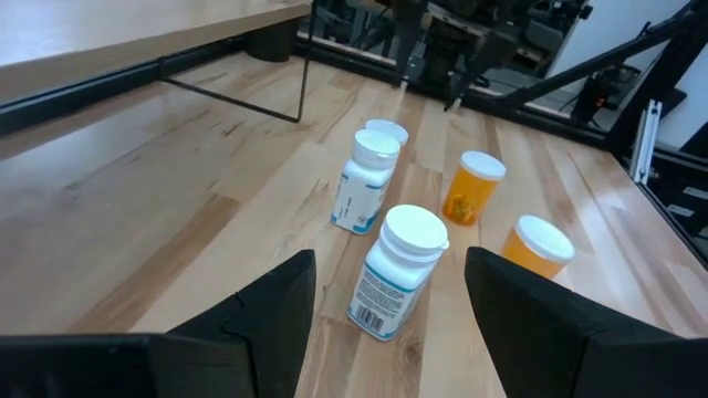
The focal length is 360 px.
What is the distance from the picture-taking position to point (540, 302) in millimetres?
70

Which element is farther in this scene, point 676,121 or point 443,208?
point 676,121

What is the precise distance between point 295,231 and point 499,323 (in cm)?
24.2

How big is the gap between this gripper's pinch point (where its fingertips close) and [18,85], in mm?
155

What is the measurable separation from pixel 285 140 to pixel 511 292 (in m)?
0.39

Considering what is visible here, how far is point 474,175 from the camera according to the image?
34.3 centimetres

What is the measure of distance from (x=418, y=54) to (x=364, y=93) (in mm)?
177

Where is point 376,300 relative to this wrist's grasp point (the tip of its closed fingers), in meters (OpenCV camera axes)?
(0.002, 0.042, 0.116)

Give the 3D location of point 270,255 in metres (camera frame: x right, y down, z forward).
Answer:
(-0.068, 0.042, 0.282)

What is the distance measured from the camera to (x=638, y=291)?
1.158ft

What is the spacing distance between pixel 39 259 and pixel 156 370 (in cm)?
27.5

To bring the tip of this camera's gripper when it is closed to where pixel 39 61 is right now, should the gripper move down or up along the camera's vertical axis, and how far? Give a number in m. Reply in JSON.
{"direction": "up", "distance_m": 0.074}

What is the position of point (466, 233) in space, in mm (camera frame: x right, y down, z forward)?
(111, 32, 365)

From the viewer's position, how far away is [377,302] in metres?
0.23

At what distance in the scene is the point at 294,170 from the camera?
0.39 meters

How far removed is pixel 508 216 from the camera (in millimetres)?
412

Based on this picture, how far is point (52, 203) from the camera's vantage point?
272 mm

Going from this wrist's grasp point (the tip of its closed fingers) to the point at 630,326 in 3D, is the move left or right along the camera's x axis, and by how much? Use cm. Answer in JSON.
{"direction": "right", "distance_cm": 3.6}

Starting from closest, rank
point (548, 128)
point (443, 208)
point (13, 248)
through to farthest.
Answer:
point (13, 248), point (443, 208), point (548, 128)

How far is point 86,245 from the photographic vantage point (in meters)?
0.25

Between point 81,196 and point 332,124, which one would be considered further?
point 332,124

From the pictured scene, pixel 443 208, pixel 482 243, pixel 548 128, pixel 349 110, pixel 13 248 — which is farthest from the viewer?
pixel 548 128

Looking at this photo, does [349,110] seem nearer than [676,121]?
Yes

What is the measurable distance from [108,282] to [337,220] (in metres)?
0.18

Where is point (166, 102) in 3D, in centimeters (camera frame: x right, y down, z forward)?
(-23.9, -12.5, 44.4)

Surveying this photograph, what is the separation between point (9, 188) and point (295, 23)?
523 millimetres

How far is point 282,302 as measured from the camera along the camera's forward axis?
0.07 metres
